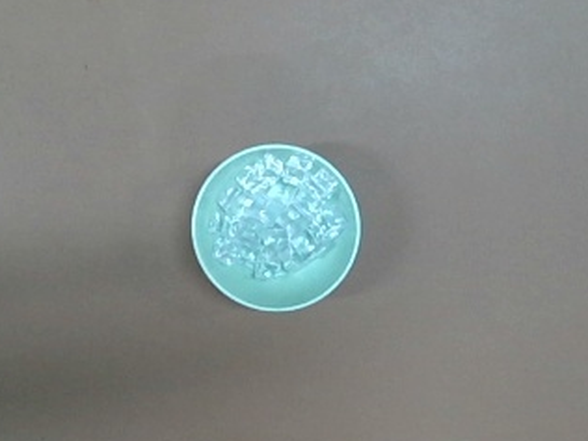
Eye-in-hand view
> Width across the bowl, please. Give it in millimeters. Just the number.
138
